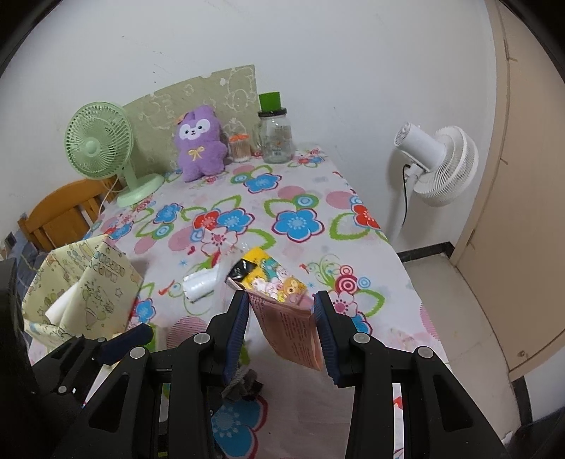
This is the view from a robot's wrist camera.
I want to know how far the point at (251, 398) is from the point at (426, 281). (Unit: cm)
approx. 120.9cm
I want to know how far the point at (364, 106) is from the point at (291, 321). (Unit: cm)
approx. 70.7cm
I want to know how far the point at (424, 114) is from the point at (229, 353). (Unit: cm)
approx. 89.3cm
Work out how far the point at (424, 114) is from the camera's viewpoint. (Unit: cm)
approx. 56.3cm
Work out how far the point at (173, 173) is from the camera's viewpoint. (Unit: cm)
approx. 62.0cm
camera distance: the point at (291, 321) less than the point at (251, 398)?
yes
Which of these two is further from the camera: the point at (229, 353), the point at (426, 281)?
the point at (426, 281)
